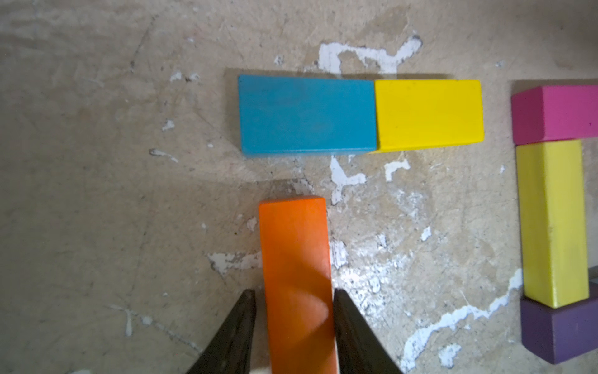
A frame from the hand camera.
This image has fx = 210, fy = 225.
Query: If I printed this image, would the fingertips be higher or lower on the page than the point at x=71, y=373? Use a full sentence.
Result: In the image, the fingertips appear higher than the point at x=71, y=373.
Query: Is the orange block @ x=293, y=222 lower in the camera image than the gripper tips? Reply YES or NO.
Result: NO.
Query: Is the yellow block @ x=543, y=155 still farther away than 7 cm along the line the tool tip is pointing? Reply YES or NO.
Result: NO
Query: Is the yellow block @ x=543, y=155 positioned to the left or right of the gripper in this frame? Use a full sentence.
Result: Horizontally, the yellow block @ x=543, y=155 is offset from the gripper to the right.
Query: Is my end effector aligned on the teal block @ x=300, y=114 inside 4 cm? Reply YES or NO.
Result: NO
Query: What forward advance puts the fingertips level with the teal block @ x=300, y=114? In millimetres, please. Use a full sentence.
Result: Ignoring sideways offset, the teal block @ x=300, y=114 is ahead of the fingertips along the approach axis by 27 mm.
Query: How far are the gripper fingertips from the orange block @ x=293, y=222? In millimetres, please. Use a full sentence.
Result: Right now, the orange block @ x=293, y=222 is 38 mm from the gripper tips.
